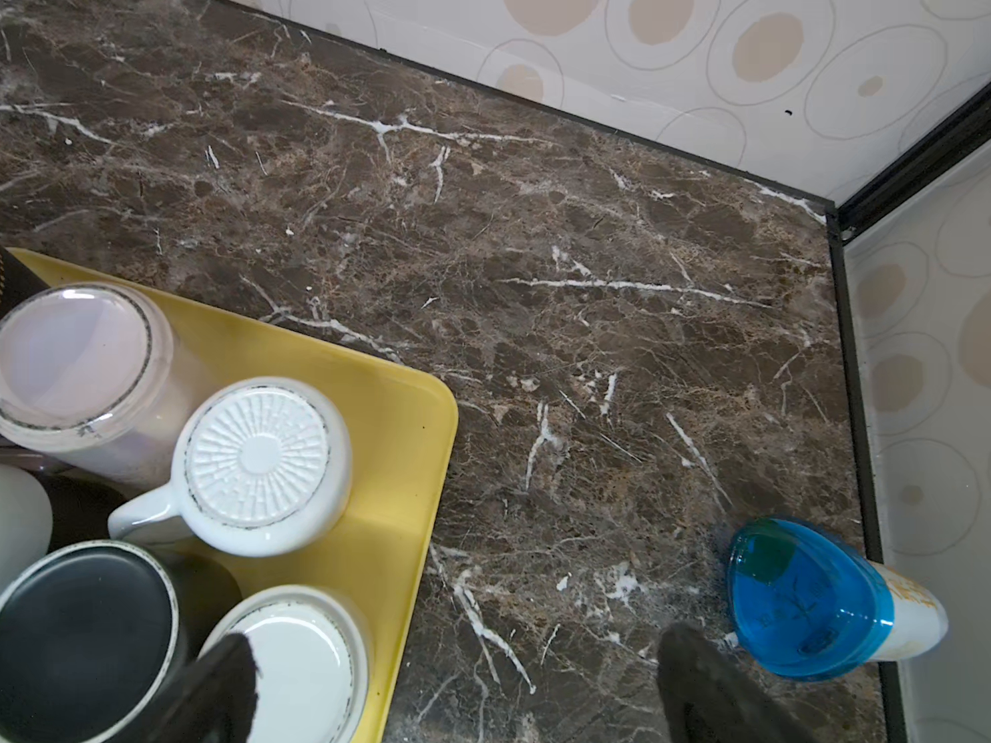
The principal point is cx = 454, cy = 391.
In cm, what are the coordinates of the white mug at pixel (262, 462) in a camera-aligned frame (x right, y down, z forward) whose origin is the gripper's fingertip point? -10.3, -1.8, 14.2
